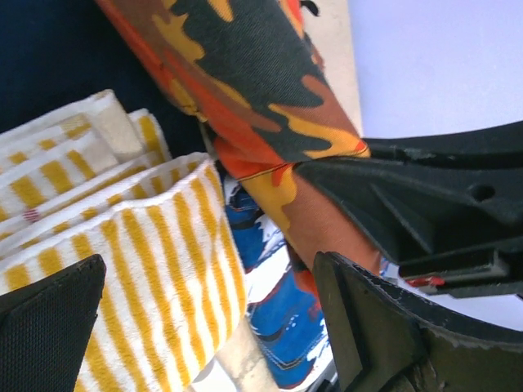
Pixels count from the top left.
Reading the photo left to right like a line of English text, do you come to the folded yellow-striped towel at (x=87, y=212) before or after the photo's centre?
before

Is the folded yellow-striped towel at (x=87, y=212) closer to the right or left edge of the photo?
left

